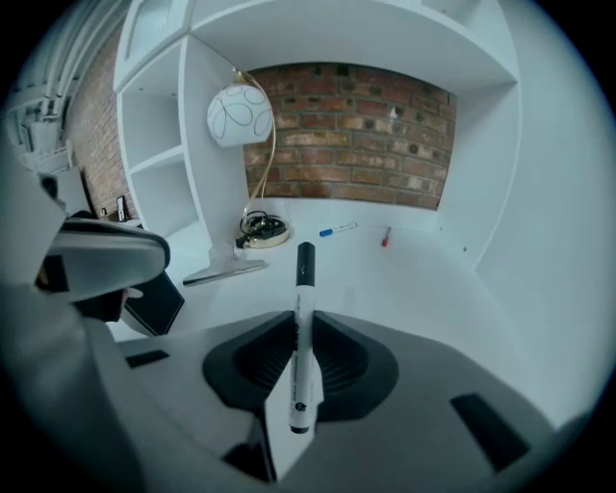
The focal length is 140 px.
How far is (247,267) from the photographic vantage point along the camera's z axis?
0.942 ft

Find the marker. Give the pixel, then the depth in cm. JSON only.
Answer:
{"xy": [304, 289], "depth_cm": 11.7}

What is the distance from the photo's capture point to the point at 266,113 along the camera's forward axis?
0.688 ft

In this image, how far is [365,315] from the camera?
209mm

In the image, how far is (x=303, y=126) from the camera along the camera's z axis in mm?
408

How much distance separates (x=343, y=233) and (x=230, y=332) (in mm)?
409

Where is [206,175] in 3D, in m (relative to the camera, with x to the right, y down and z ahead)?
(-0.216, -0.142, 0.263)

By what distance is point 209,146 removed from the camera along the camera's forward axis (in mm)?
250

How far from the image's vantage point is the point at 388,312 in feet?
0.688

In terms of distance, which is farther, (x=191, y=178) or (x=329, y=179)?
(x=329, y=179)

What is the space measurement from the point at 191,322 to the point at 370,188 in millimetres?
617

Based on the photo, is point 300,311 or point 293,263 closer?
point 300,311

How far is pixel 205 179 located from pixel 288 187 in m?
0.310

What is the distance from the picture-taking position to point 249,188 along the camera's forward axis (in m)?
0.538

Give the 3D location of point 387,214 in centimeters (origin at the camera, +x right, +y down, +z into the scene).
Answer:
(27.9, -9.3, 45.9)

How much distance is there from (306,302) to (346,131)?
1.705 feet

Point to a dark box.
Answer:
(155, 300)

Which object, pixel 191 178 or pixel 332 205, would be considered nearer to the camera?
pixel 191 178

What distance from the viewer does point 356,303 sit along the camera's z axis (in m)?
0.228
